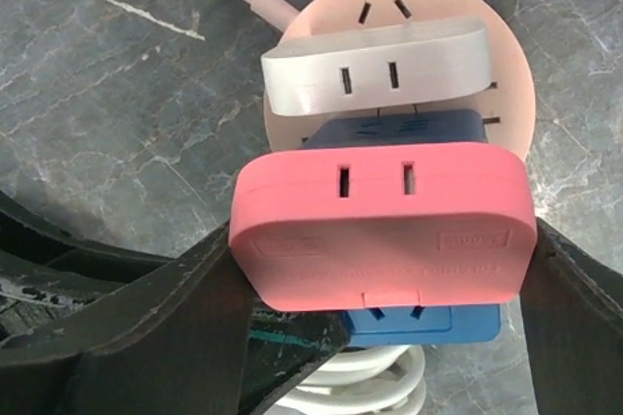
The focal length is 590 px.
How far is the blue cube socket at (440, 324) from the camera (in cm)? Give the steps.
Actual size ~ 4.5 cm
Endpoints: (351, 328), (501, 322)
Size in the image = sqrt((501 - 351)**2 + (328 - 322)**2) = 150 px
Depth = focal length * actual size / size in the image = 590 * 4.5 / 150 = 17.7 cm
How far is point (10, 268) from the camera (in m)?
0.127
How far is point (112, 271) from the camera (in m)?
0.169
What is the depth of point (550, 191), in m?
0.246
